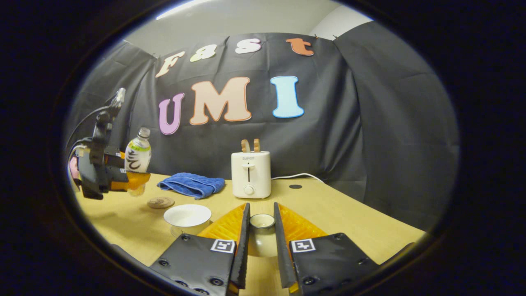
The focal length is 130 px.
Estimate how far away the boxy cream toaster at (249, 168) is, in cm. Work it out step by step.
Physical span ≈ 12.4 cm
Opposite edges: (231, 168), (270, 168)
Span in pixels = 270 - 231 = 39 px
Depth = focal length × physical span / span in pixels = 130 × 12.4 / 39 = 41.3 cm
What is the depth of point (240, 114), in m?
0.686
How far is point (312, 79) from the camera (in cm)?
64.2
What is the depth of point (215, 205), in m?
0.341
